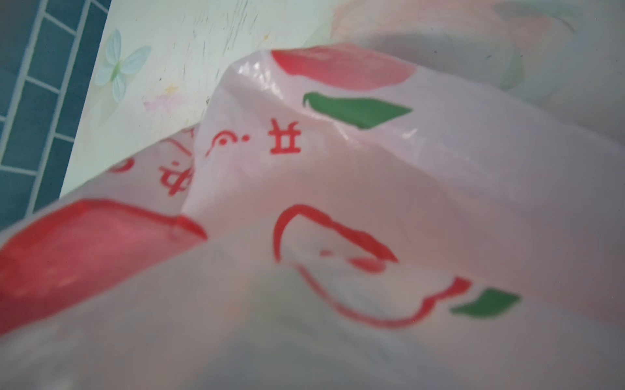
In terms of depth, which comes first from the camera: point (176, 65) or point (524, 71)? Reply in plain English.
Of point (524, 71) and point (176, 65), the one nearer the lens is point (524, 71).
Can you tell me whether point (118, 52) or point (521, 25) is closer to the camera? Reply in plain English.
Weighing point (118, 52) against point (521, 25) for camera distance, the nearer is point (521, 25).
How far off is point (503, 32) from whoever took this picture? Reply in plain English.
Point (503, 32) lies at roughly 0.168 meters from the camera.
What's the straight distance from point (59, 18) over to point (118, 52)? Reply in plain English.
Point (59, 18) and point (118, 52) are 0.103 meters apart.
